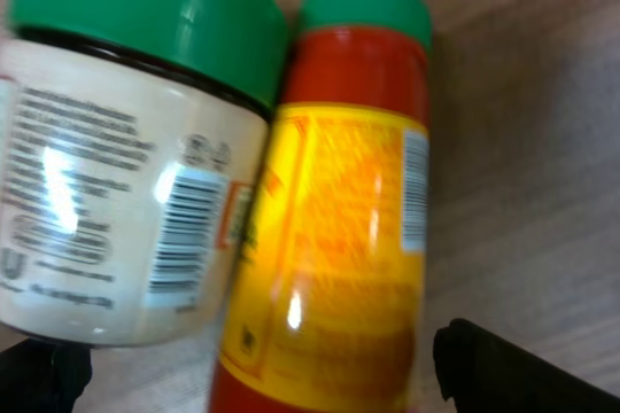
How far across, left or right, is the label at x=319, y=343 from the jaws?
13 mm right or so.
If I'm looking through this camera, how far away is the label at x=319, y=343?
Somewhere near 86 mm.
